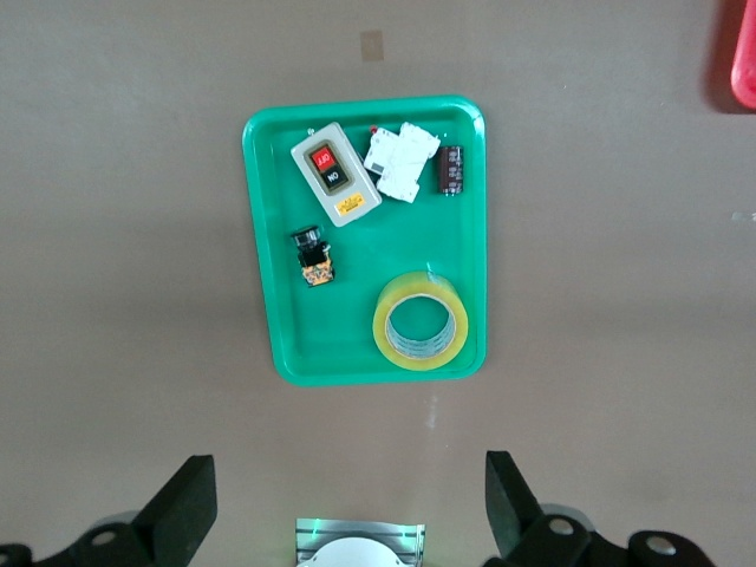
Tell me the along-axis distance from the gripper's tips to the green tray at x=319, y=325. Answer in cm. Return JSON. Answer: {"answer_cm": 42.1}
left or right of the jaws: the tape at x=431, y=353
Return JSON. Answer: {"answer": "right"}
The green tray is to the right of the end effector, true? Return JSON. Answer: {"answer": false}
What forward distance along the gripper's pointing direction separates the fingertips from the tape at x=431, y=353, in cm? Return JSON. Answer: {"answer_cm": 38.1}
